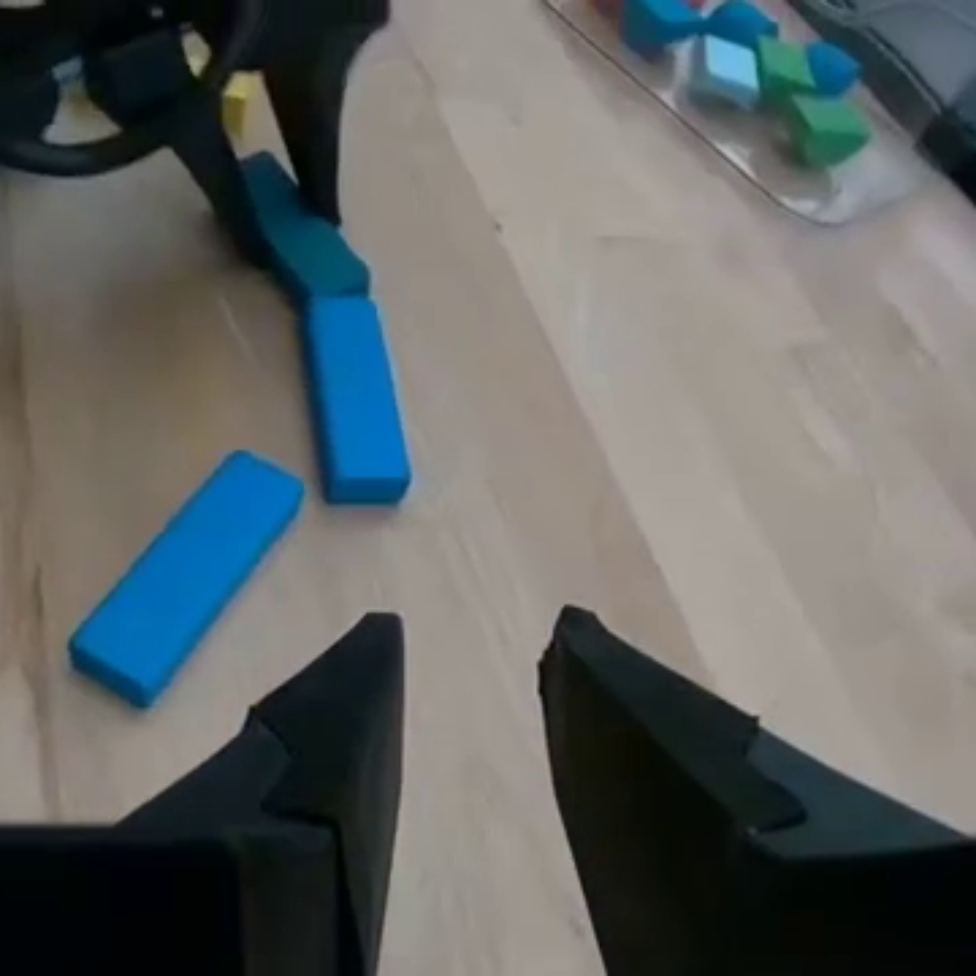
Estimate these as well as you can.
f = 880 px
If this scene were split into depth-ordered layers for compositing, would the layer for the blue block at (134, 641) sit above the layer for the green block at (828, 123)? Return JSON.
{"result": "yes"}
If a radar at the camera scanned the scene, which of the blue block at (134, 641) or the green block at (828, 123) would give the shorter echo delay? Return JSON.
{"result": "the blue block"}
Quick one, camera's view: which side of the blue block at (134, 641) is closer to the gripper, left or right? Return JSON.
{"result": "right"}
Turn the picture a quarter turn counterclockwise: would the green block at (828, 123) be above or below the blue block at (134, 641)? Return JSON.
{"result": "above"}
